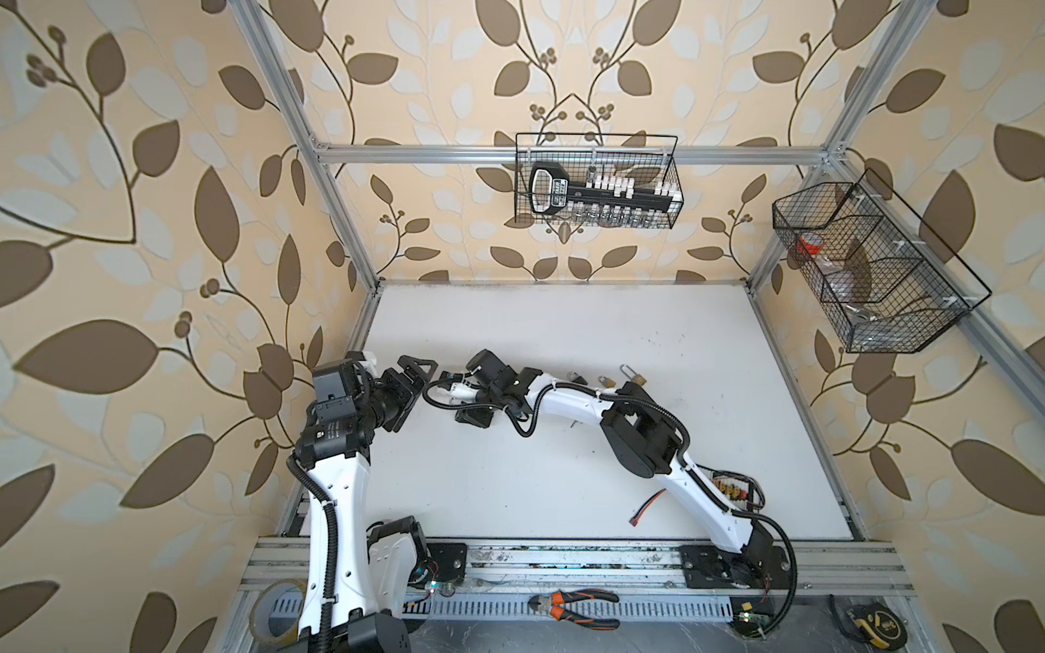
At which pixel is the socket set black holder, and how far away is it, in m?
(611, 195), 0.839 m
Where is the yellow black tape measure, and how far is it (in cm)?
(881, 626), 66.5 cm
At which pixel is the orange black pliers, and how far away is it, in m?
(552, 604), 0.703 m
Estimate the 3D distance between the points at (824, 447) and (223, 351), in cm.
127.6
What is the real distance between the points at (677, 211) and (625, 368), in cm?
40.0
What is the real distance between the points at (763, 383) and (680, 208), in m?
0.50
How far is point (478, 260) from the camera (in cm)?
121.1
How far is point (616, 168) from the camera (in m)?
0.96
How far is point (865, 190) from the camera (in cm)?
81.6
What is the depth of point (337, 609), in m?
0.39
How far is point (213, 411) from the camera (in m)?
0.67
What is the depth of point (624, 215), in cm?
89.8
